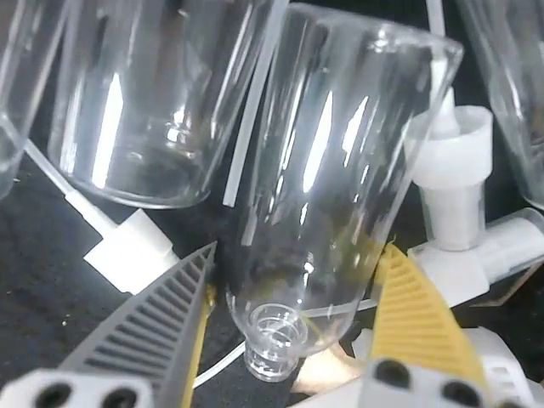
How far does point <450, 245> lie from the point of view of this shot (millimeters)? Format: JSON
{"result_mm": 134}
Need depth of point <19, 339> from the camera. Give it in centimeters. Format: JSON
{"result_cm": 17.2}
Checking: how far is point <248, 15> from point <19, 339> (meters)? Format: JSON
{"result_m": 0.167}
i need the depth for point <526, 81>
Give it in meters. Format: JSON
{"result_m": 0.122}
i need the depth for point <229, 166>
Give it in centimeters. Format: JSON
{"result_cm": 13.9}
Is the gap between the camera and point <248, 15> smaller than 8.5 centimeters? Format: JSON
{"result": false}
